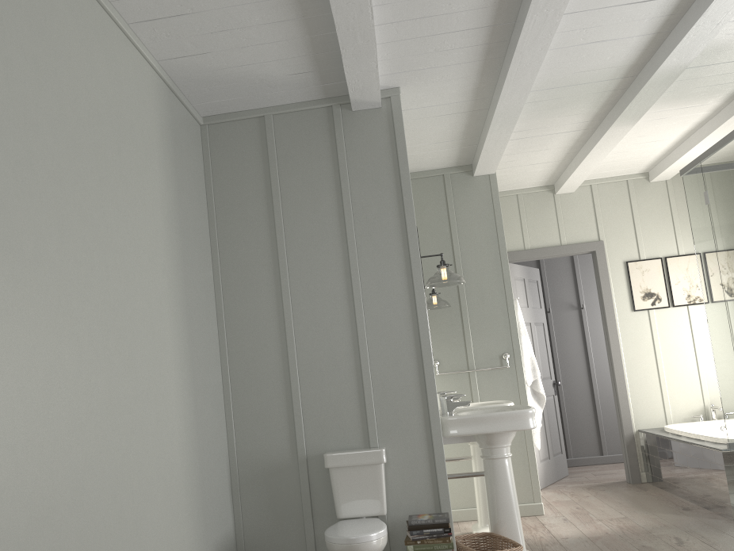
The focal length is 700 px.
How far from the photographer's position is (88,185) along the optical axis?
242 centimetres

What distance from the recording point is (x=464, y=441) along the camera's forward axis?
4146mm

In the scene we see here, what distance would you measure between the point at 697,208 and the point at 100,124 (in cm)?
390

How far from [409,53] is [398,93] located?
0.41 meters

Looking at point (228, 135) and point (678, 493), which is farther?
point (678, 493)

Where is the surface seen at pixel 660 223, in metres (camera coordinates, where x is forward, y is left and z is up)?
(6.67, -2.68, 0.48)

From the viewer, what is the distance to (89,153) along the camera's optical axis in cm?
247

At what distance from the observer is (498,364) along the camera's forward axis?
556 cm

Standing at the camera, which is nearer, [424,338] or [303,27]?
[303,27]

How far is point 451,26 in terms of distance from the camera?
3435 mm

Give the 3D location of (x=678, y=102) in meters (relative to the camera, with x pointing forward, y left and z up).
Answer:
(4.94, -2.09, 1.16)

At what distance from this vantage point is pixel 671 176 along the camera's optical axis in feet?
21.6

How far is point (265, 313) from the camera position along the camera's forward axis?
12.9 ft

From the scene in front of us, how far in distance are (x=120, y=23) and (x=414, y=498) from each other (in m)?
2.73

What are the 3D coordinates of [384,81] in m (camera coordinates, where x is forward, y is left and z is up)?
(3.95, -0.09, 1.08)

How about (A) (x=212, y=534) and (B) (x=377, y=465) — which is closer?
(A) (x=212, y=534)

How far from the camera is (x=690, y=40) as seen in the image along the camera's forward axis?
3.73m

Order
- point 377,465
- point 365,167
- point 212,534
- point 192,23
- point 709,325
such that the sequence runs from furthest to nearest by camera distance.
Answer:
point 709,325 → point 365,167 → point 377,465 → point 212,534 → point 192,23

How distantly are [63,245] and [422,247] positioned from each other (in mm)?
3821

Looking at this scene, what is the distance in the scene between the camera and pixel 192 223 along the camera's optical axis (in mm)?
3679

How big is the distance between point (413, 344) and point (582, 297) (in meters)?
4.54

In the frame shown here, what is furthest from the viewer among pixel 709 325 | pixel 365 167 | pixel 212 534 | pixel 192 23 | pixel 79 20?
pixel 709 325

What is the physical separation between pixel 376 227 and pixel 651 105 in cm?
205
